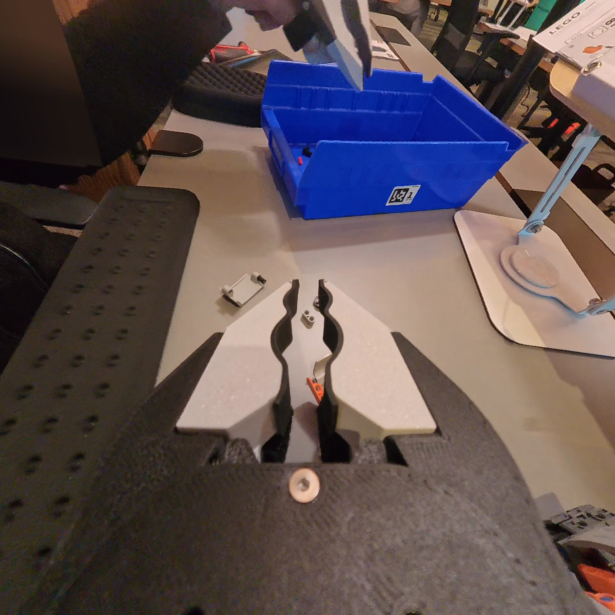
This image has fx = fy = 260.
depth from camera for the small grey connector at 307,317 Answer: Depth: 25.1 cm.
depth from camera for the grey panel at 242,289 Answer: Depth: 26.6 cm.
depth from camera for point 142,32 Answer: Depth: 24.4 cm.
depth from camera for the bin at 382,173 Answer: Depth: 30.1 cm.
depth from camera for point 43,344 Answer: Depth: 19.2 cm.
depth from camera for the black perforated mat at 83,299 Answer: Depth: 21.5 cm.
